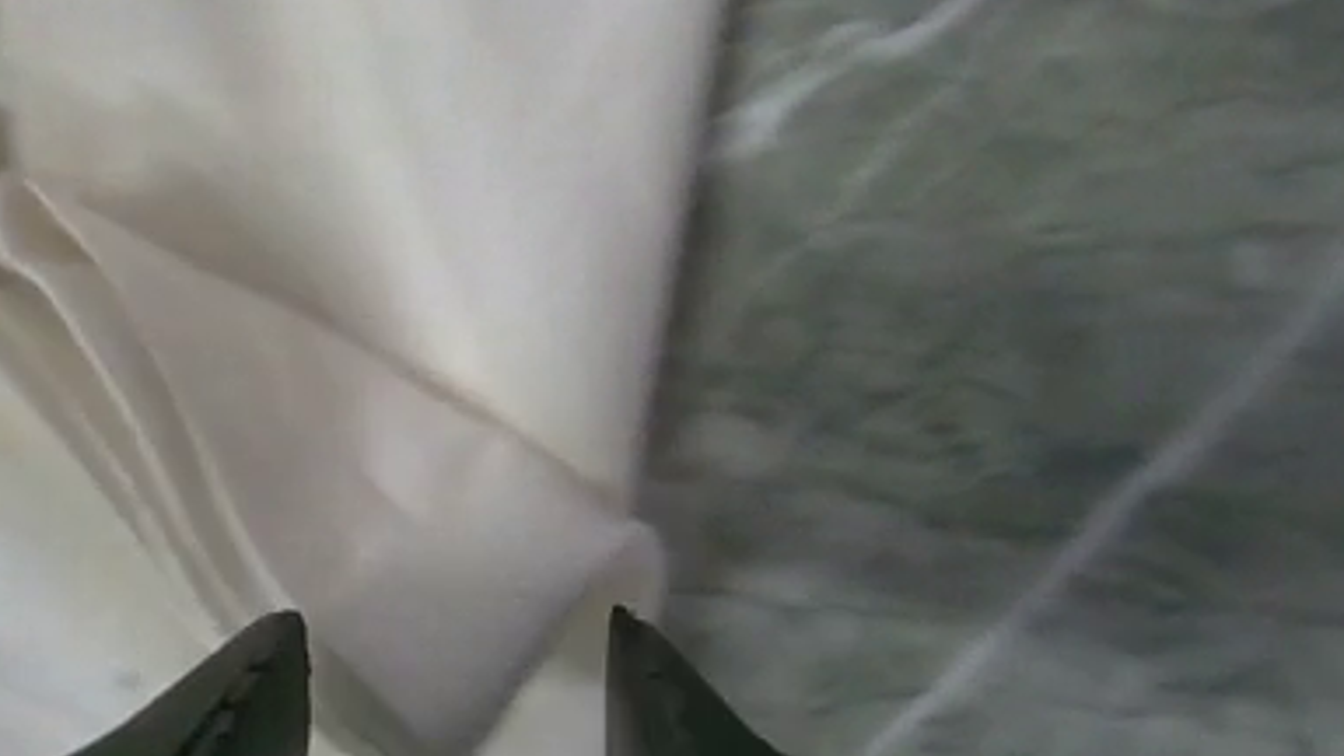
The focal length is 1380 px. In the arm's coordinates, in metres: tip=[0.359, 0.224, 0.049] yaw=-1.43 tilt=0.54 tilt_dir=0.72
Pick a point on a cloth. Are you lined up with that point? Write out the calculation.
Cloth: at (26, 145)
Where the gripper would land: (468, 626)
Gap right in the image: about -0.061 m
Gap up in the image: about 0.048 m
Image right, in the arm's axes = (cos(yaw), sin(yaw)) = (cos(-1.43), sin(-1.43)) = (0.140, -0.990)
Image up, in the arm's axes = (-sin(yaw), cos(yaw)) = (0.990, 0.140)
Move = gap right * image right + gap up * image up = -0.061 * (0.140, -0.990) + 0.048 * (0.990, 0.140) = (0.039, 0.067) m
New position = tip + move = (0.359, 0.224) + (0.039, 0.067) = (0.398, 0.291) m
Length of the move = sqrt(0.039^2 + 0.067^2) = 0.078 m
Lined up (within 0.02 m)? 0.078 >= 0.02, so no
